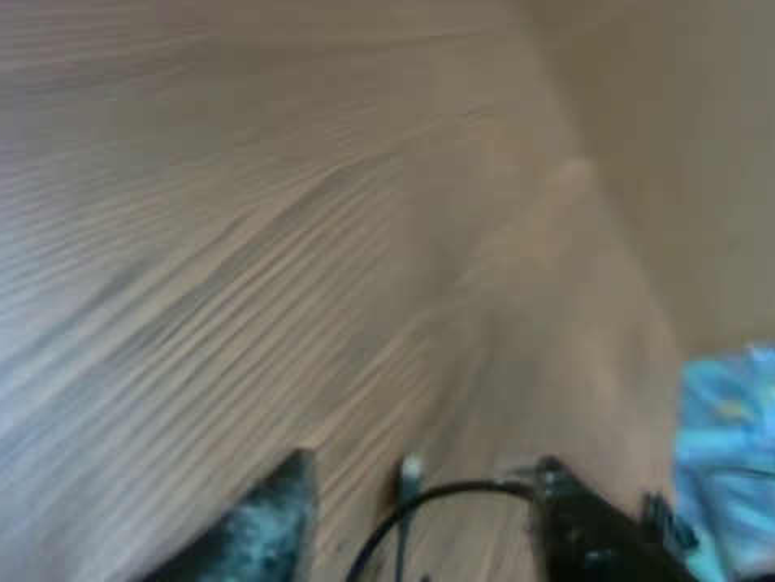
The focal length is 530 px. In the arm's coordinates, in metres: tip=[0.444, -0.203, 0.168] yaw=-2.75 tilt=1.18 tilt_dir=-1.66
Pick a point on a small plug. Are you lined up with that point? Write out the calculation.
Small plug: pixel (408, 473)
Where the gripper would land if lowered vertically: (81, 526)
Error right in the picture: about 0.180 m
Error up in the picture: about 0.043 m
Picture right, in the arm's axes = (cos(yaw), sin(yaw)) = (cos(-2.75), sin(-2.75)) = (-0.924, -0.382)
Picture up, in the arm's axes = (-sin(yaw), cos(yaw)) = (0.382, -0.924)
Move = error right * picture right + error up * picture up = 0.180 * (-0.924, -0.382) + 0.043 * (0.382, -0.924) = (-0.150, -0.108) m
New position = tip + move = (0.444, -0.203) + (-0.150, -0.108) = (0.294, -0.311) m
Length of the move = sqrt((-0.150)^2 + (-0.108)^2) = 0.185 m
Lined up (within 0.02 m)? 0.185 >= 0.02, so no
